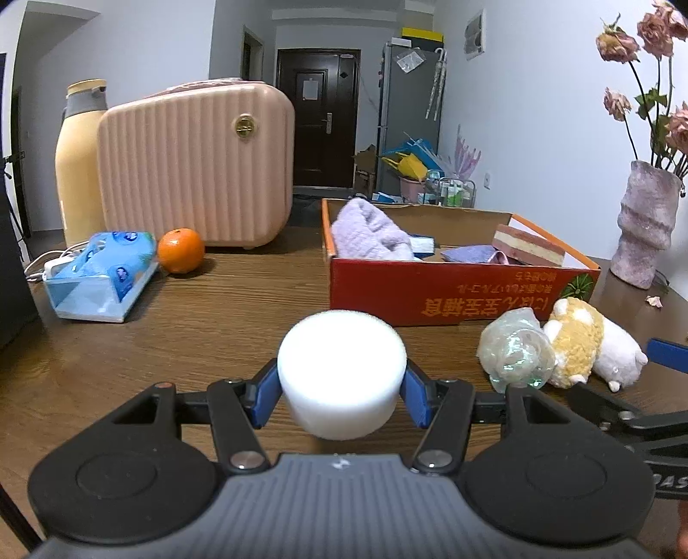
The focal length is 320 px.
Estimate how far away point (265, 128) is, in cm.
36.1
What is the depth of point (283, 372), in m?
0.125
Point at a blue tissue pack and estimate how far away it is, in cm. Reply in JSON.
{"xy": [99, 286], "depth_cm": 25.5}
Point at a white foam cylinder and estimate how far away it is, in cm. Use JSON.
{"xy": [340, 361], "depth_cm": 12.8}
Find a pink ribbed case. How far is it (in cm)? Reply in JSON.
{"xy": [175, 161], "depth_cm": 37.3}
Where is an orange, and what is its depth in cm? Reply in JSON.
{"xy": [180, 247], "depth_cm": 35.8}
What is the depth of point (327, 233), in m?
0.316
